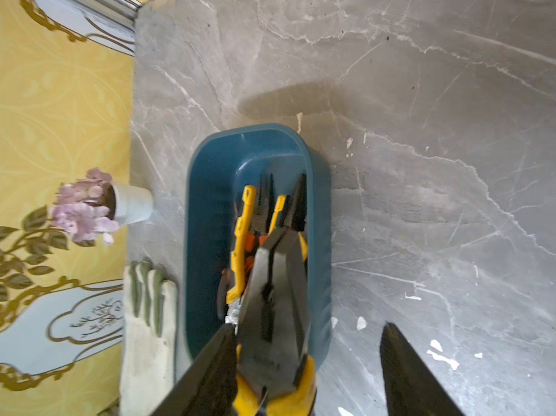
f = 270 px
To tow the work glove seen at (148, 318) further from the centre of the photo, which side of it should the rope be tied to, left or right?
left

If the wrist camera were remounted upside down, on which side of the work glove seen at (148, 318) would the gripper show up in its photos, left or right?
left

